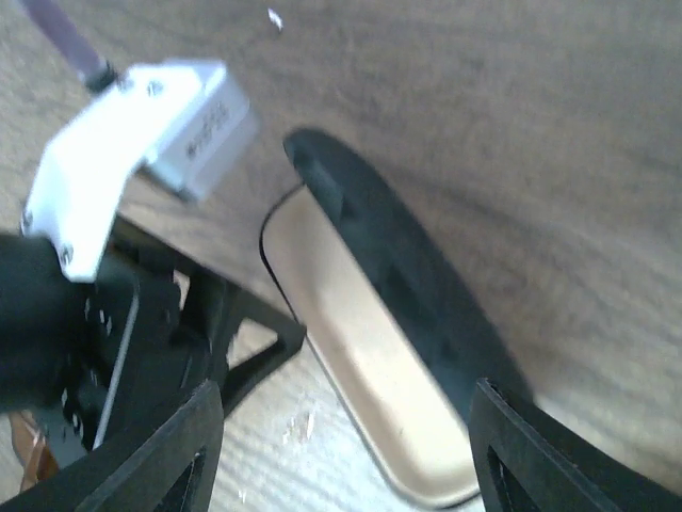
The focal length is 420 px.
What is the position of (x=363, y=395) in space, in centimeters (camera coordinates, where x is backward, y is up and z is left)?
(-21.3, -7.1, -1.3)

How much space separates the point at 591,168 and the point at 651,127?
2.6 cm

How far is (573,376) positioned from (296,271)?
142mm

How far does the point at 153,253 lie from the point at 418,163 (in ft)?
0.432

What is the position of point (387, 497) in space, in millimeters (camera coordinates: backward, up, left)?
(-206, -121, -24)

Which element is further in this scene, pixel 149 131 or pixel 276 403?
pixel 276 403

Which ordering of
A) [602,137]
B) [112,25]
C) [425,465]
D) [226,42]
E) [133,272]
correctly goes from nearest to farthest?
1. [133,272]
2. [602,137]
3. [425,465]
4. [226,42]
5. [112,25]

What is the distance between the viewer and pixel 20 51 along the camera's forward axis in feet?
1.118

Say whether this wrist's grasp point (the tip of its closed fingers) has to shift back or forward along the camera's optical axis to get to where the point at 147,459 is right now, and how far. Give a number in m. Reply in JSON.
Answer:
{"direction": "back", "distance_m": 0.028}

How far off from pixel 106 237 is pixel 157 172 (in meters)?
0.024

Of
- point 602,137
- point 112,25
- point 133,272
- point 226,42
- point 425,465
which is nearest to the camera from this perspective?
point 133,272

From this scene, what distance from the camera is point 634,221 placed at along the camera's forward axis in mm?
171

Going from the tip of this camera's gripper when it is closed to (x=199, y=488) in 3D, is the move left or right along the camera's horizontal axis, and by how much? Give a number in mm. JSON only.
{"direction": "left", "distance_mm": 31}

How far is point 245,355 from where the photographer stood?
9.54 inches

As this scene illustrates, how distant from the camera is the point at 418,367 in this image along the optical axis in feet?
0.666

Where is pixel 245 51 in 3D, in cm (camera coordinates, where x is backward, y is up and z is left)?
(-25.2, 12.4, 5.7)

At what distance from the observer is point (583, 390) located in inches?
6.90

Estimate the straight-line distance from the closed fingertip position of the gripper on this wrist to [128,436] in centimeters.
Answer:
4.6

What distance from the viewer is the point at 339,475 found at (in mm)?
217

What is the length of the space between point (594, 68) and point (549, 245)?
7.9 centimetres

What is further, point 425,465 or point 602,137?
point 425,465

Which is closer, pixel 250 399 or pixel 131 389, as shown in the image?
pixel 131 389

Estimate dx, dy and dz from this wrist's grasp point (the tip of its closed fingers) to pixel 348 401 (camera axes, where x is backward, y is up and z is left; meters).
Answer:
(-0.121, -0.041, -0.004)

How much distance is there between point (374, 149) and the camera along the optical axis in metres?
0.217

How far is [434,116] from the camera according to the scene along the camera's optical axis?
205mm

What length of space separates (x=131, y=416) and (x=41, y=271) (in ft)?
0.159

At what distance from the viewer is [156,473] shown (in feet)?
0.230
